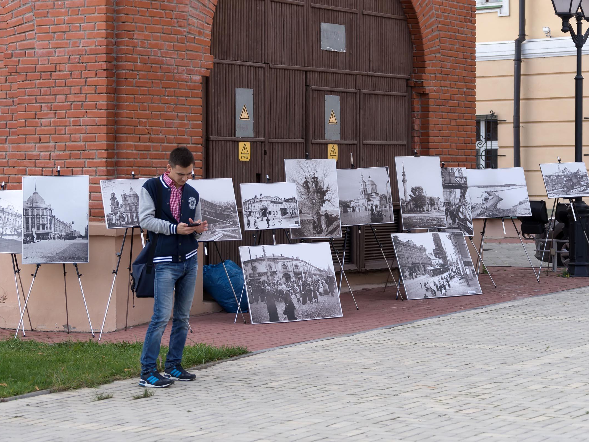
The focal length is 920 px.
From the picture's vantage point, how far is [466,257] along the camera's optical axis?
496 inches

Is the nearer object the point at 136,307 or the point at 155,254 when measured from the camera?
the point at 155,254

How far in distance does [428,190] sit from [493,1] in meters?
12.0

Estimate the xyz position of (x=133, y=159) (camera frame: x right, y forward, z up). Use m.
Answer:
(-1.82, 10.30, 0.69)

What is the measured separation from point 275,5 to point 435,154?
3655mm

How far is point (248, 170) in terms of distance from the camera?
1186cm

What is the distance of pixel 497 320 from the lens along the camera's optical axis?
10.2 m

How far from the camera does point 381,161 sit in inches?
540

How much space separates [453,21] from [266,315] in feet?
21.1

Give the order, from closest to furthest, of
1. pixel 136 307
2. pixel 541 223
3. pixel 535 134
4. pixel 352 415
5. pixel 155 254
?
pixel 352 415, pixel 155 254, pixel 136 307, pixel 541 223, pixel 535 134

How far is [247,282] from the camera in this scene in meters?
10.4

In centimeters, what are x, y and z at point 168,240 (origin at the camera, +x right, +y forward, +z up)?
(-100, 724, -15)

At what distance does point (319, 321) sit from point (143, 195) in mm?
3810

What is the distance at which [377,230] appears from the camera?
1373cm

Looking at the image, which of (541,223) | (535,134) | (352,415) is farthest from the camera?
(535,134)

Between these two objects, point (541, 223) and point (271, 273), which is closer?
point (271, 273)

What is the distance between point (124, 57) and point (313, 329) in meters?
3.67

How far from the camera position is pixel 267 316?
34.1 feet

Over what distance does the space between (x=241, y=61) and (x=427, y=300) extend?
12.9ft

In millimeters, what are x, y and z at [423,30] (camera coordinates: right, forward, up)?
(1958, 13949, 2892)

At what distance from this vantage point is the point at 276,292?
1050 centimetres

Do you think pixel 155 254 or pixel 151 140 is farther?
pixel 151 140

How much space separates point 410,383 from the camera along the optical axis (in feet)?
23.2
